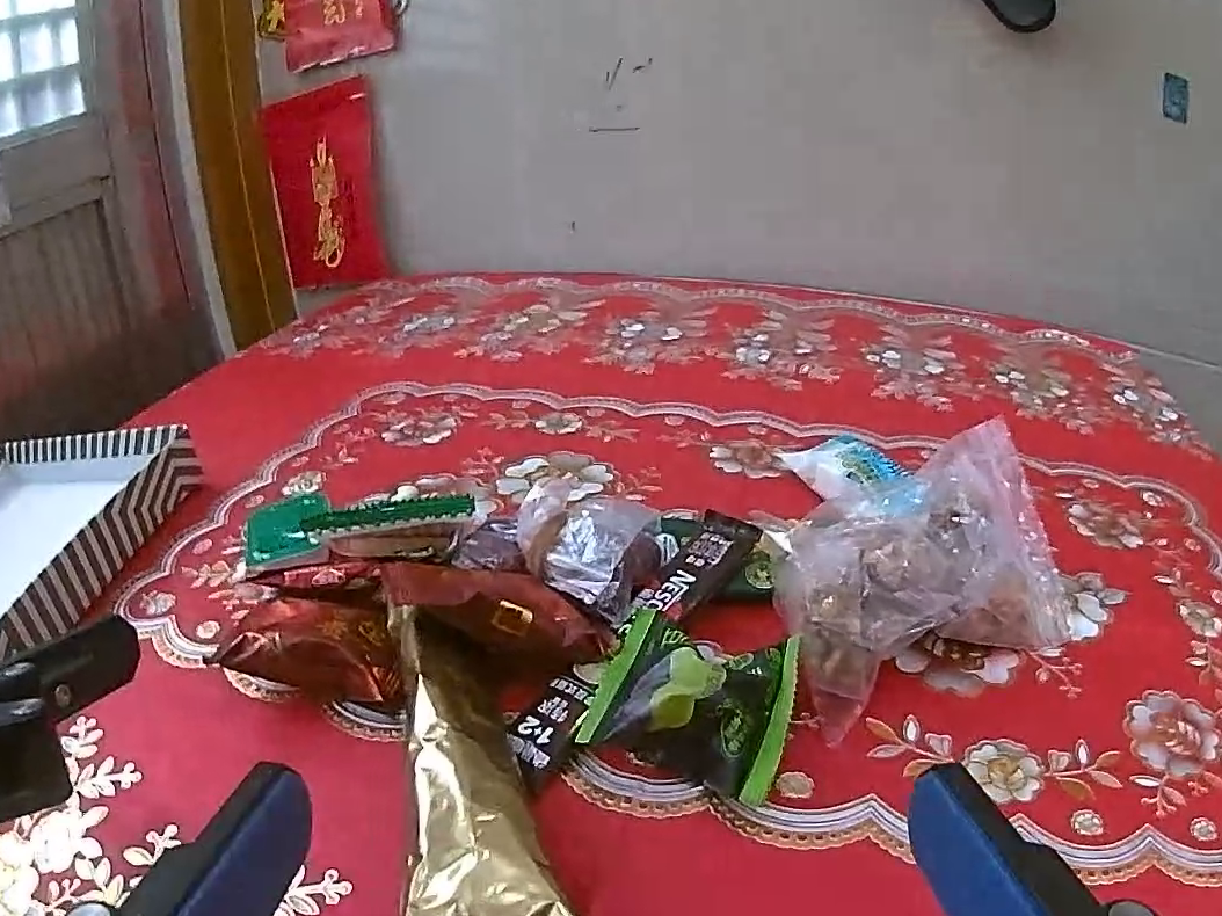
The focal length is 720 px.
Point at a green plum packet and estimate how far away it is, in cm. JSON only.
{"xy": [697, 714], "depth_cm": 20.9}
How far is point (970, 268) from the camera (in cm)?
58.7
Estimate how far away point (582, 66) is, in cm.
58.7
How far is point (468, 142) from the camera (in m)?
0.664
